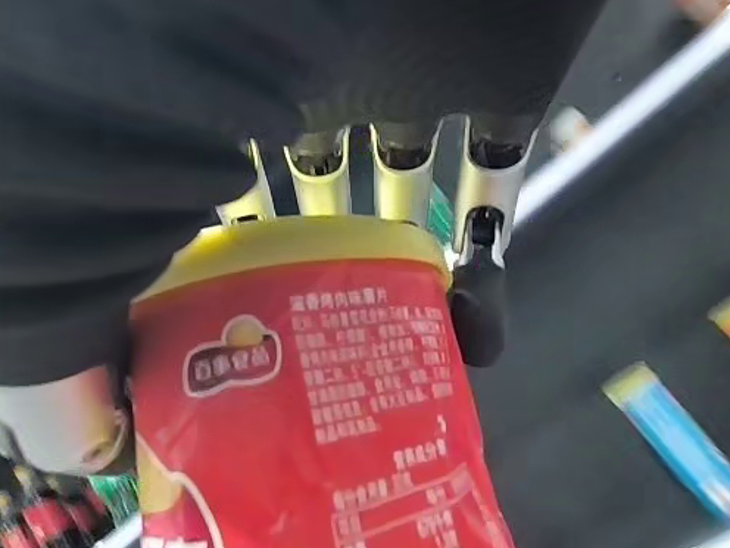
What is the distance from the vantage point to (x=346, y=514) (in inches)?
2.99

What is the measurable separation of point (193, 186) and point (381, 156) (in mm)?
87

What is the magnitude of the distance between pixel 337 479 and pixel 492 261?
8.5 cm

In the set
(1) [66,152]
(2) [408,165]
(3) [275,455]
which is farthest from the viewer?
(2) [408,165]

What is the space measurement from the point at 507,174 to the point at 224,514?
0.106m

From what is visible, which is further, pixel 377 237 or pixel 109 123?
pixel 377 237

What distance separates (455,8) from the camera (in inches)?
2.58

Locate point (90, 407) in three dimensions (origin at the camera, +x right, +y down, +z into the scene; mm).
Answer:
(-48, 23, 79)

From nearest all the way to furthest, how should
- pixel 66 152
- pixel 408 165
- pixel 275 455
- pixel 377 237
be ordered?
pixel 66 152, pixel 275 455, pixel 377 237, pixel 408 165

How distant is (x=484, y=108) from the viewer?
0.289 ft

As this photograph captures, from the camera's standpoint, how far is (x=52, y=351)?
2.62 inches

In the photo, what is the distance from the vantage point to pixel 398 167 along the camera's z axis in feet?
0.465

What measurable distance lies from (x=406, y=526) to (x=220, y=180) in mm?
66

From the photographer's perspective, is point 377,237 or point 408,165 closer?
point 377,237

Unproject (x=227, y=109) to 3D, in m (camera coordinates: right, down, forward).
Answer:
(-0.017, -0.020, 0.059)

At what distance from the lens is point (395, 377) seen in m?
0.089

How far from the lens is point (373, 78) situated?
0.076m

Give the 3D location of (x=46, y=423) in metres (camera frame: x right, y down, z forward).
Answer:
(-0.053, 0.025, 0.075)

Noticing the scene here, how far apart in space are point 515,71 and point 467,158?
0.052 meters

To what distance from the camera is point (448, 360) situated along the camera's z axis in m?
0.101

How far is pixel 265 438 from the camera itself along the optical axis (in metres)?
0.078

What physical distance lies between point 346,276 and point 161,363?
0.126ft

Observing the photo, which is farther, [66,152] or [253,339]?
[253,339]
